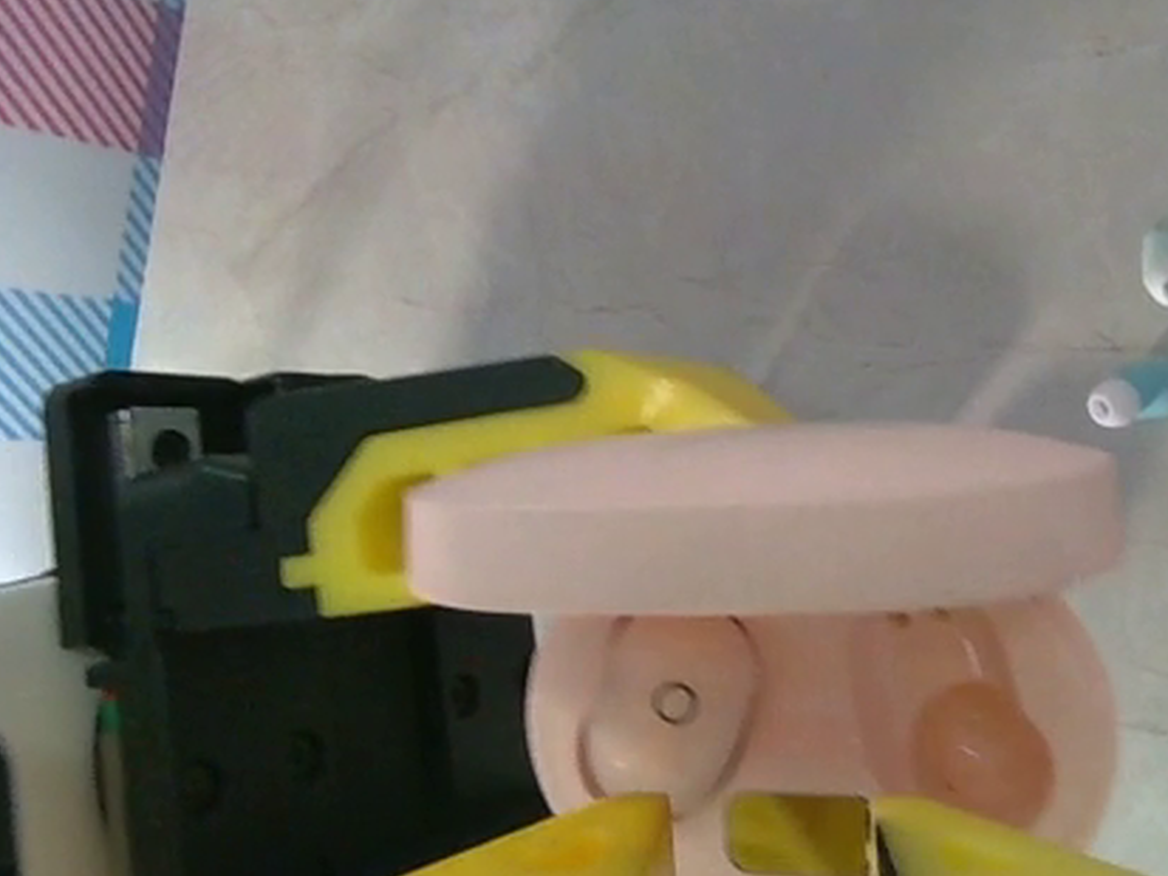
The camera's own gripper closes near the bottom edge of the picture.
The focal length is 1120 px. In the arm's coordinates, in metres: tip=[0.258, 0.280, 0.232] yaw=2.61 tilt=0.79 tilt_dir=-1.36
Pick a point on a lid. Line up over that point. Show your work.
Lid: at (764, 521)
Going straight down, the gripper lands at: (863, 812)
Offset right in the picture ≈ 0.012 m, ignoring height (the point only appears left of the landing spot because of the viewpoint)
Offset up in the picture ≈ 0.027 m
Picture right, in the arm's axes = (cos(yaw), sin(yaw)) = (cos(2.61), sin(2.61)) = (-0.862, 0.507)
Picture up, in the arm's axes = (-sin(yaw), cos(yaw)) = (-0.507, -0.862)
Move = offset right · picture right + offset up · picture up = 0.012 · (-0.862, 0.507) + 0.027 · (-0.507, -0.862) = (-0.024, -0.017) m
New position = tip + move = (0.258, 0.280) + (-0.024, -0.017) = (0.234, 0.263) m
Length of the move = √((-0.024)² + (-0.017)²) = 0.029 m
Already lined up (within 0.02 m)? 0.029 ≥ 0.02, so no
